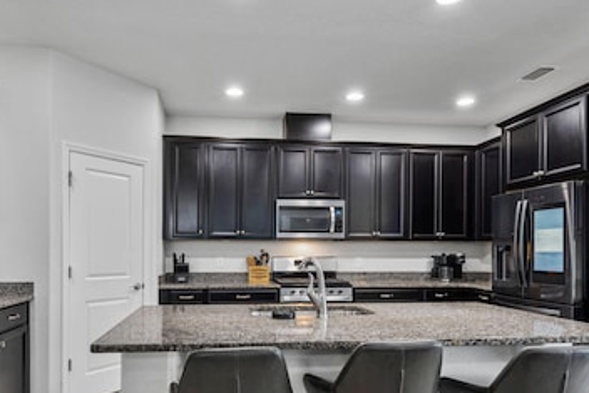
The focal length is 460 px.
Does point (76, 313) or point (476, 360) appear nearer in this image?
point (476, 360)

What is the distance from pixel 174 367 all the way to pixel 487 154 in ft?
14.8

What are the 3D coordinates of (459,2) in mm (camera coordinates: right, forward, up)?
(984, 3105, 1152)

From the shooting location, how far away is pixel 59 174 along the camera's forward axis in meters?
3.51

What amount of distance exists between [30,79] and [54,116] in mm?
322

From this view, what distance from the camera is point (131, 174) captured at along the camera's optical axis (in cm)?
413

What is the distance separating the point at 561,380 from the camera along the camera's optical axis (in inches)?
67.3

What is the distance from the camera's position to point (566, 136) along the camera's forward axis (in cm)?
373

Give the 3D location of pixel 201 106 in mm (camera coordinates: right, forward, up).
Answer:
(-986, 4941, 912)

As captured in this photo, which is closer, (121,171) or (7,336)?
(7,336)

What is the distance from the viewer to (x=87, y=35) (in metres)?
3.38

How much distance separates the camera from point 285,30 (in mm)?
3377

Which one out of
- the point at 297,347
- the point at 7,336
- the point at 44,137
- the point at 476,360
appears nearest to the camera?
the point at 297,347

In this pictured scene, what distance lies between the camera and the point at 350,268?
5441 millimetres

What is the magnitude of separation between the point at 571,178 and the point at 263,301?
2.77 meters

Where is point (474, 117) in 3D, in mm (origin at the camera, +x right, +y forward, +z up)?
(2006, 5609, 846)

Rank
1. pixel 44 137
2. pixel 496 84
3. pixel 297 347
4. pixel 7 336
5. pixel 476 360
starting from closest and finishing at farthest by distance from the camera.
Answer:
pixel 297 347
pixel 476 360
pixel 7 336
pixel 44 137
pixel 496 84

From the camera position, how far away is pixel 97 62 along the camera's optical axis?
384 cm

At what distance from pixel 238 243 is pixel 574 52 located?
344 cm

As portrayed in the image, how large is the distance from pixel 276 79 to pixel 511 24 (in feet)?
5.95

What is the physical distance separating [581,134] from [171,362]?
3293mm

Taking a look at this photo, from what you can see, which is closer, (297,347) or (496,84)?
(297,347)

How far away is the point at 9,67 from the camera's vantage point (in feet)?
11.5
